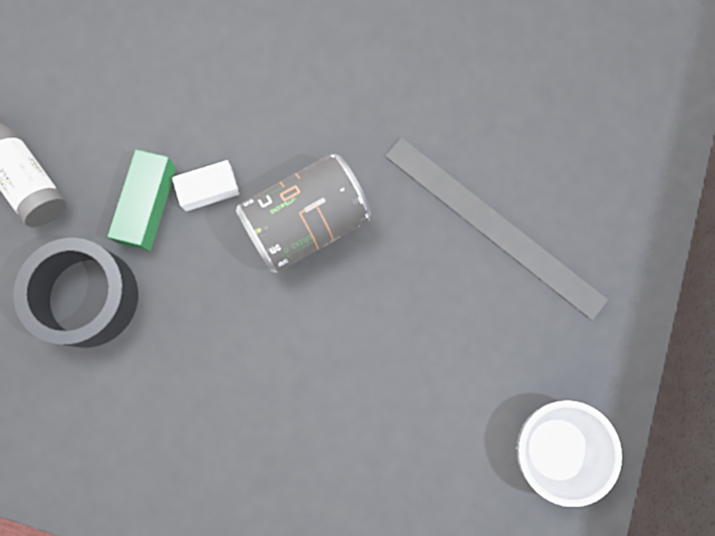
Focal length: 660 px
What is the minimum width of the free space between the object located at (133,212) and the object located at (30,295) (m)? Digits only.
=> 0.011
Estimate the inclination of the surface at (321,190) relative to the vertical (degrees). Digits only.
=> 89
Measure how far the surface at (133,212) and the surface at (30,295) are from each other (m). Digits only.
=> 0.121
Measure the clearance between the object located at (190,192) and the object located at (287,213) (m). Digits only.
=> 0.026
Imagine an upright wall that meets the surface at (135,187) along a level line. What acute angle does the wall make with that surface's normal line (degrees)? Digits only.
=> 0
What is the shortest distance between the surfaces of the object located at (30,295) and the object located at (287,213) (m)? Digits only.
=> 0.121
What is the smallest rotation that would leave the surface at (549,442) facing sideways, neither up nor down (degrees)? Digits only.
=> 90
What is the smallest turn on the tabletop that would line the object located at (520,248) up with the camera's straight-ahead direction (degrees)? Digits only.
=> 49
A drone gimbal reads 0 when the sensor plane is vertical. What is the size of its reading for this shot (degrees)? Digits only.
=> 79
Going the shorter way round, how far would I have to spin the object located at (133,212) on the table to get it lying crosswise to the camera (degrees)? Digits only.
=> 76
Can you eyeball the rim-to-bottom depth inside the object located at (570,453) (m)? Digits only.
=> 0.036
